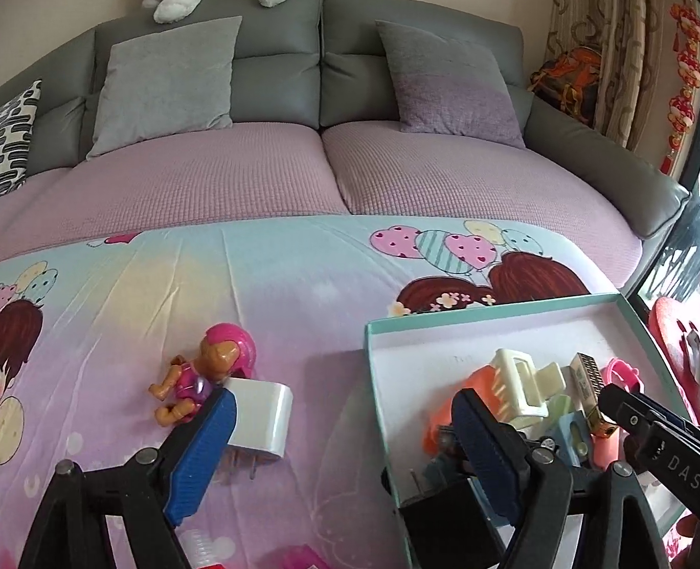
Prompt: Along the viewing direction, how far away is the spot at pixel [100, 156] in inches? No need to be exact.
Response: 22

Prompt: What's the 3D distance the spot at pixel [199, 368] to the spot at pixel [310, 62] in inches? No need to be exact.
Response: 37

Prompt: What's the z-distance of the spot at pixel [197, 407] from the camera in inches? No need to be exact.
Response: 6

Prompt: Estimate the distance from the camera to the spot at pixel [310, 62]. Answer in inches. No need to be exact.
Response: 30

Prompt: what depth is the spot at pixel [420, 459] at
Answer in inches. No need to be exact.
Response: 7

